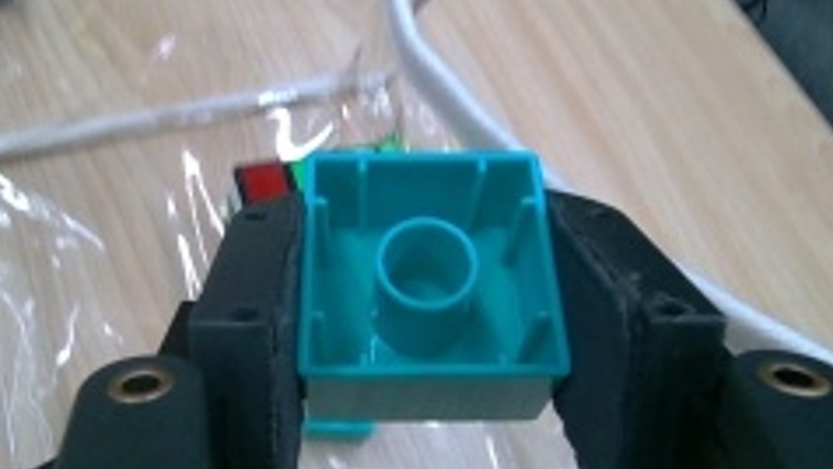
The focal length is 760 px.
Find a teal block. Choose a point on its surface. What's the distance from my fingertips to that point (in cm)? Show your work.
Where the fingertips would meet: at (419, 258), depth ~ 11.2 cm
Teal block: at (428, 348), depth ~ 9.3 cm
Forward = object depth - fingertip depth = 9.3 - 11.2 = -1.9 cm
Right of the fingertips ~ 0.0 cm
Down from the fingertips ~ 1.0 cm
Distance = sqrt(forward**2 + right**2 + down**2) = sqrt((-1.9)**2 + 0.0**2 + 1.0**2) = 2.1 cm
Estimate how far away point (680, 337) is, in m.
0.070
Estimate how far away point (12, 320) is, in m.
0.286
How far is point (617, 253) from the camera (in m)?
0.083
